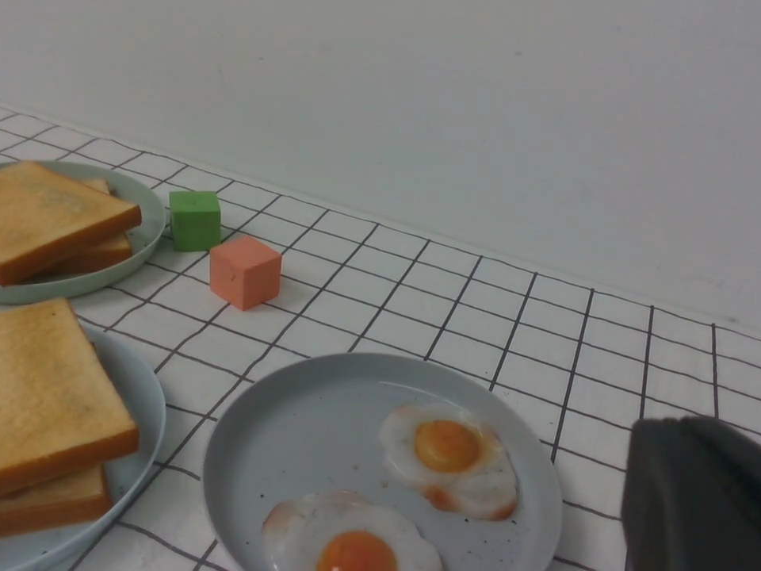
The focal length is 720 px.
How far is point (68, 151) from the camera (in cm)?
67.9
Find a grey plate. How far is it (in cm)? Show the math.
Pixel: (292, 446)
Endpoints: (204, 462), (549, 462)
Apparent span = 549 − 204 = 345 px
Real span ≈ 18.8 cm
Depth = focal length × real span / apparent span = 720 × 18.8 / 345 = 39.2 cm
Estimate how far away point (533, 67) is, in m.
0.535
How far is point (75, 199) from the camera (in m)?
0.534
